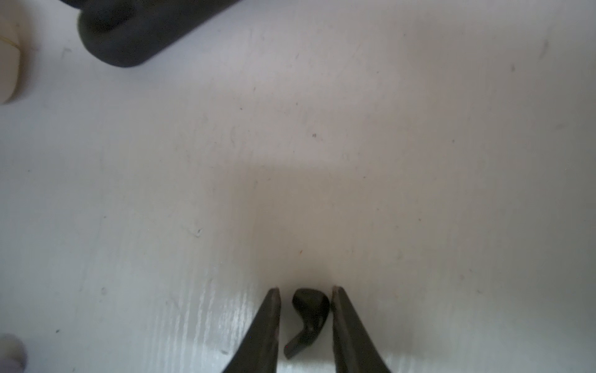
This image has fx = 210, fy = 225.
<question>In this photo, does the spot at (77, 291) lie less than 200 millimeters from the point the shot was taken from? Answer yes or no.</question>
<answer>yes</answer>
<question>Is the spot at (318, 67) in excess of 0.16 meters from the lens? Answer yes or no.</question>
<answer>no</answer>
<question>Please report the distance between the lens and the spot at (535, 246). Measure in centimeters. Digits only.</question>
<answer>9.4</answer>
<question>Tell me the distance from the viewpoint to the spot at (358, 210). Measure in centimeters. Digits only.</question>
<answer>9.6</answer>
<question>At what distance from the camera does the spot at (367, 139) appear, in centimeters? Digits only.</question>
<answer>9.7</answer>
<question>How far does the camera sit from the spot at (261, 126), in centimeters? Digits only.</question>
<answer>9.8</answer>
